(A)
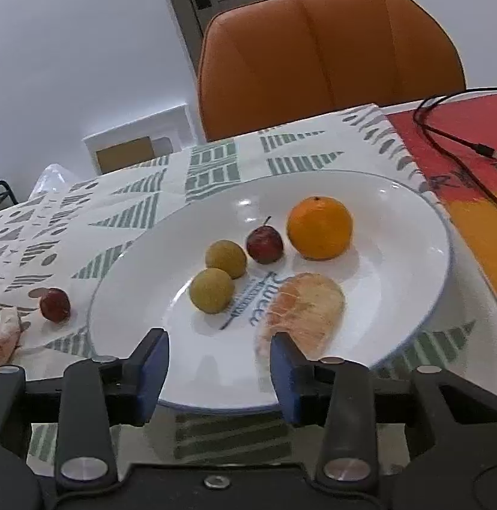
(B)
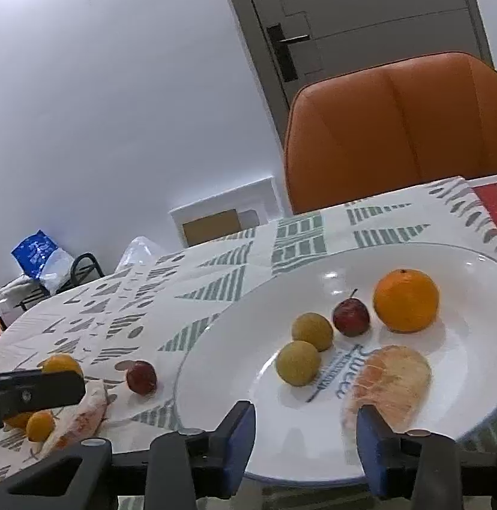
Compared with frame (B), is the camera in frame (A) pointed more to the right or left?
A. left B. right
B
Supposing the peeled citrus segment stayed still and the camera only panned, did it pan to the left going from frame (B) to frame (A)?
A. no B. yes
A
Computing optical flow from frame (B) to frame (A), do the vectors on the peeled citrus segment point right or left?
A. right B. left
B
